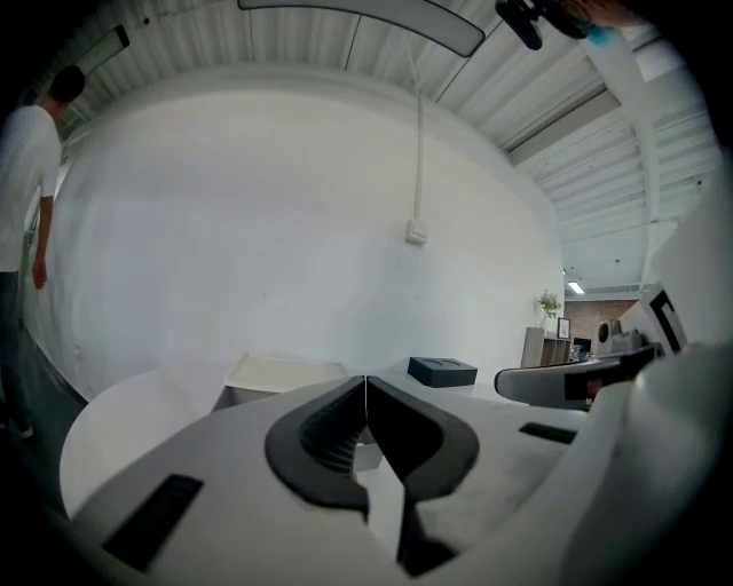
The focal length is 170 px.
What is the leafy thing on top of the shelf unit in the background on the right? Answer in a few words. a green plant
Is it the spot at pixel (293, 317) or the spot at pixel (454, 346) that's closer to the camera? The spot at pixel (293, 317), by the look of it.
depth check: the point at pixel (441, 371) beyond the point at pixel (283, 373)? Yep
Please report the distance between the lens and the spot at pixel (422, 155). It's about 752 mm away.
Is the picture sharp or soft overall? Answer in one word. Soft
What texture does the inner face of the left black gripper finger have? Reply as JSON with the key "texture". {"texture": "ridged"}
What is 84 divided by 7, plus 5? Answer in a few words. It is 17
